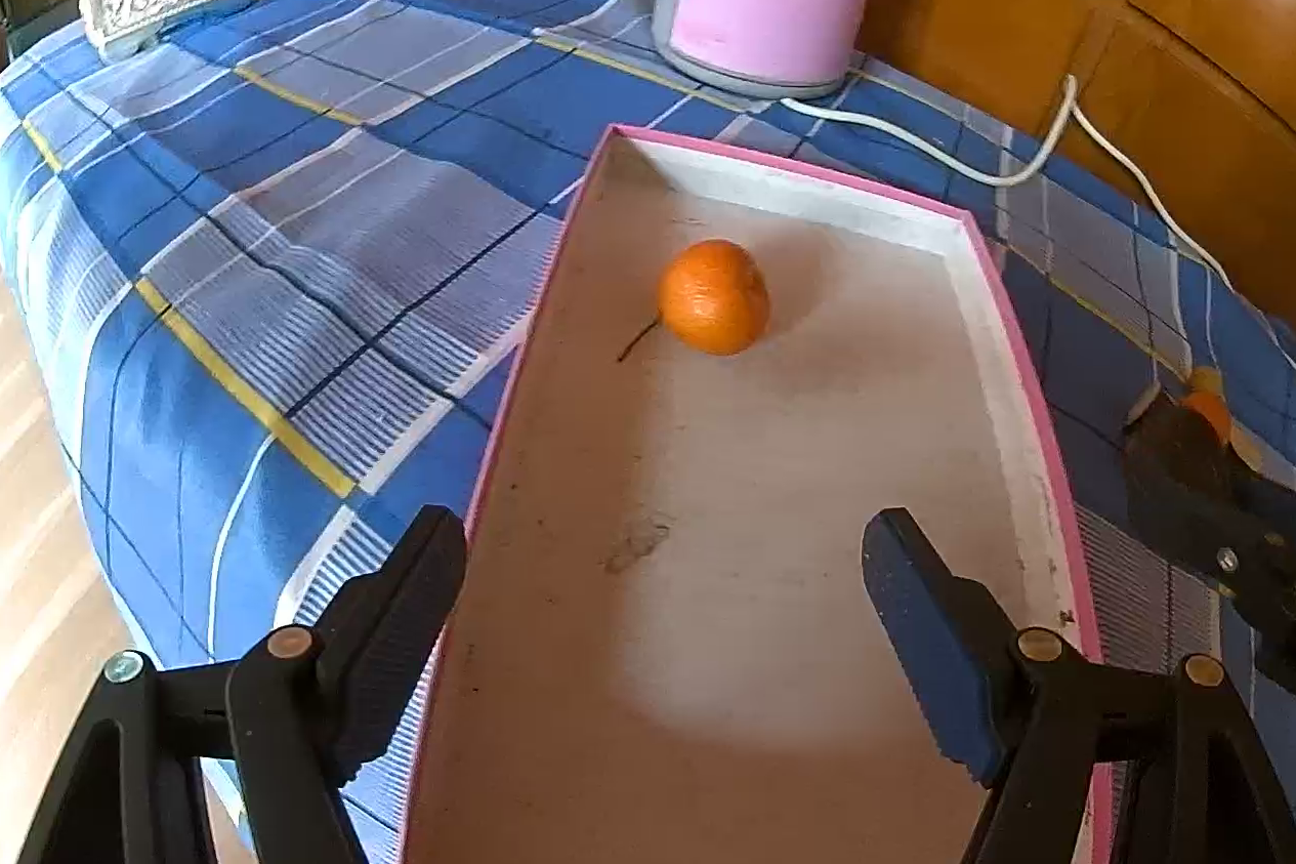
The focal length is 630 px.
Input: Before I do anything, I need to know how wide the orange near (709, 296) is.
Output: 40 mm.
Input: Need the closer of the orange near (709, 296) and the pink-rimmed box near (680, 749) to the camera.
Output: The pink-rimmed box.
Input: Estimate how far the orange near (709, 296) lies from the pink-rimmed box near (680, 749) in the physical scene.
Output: 141 mm.
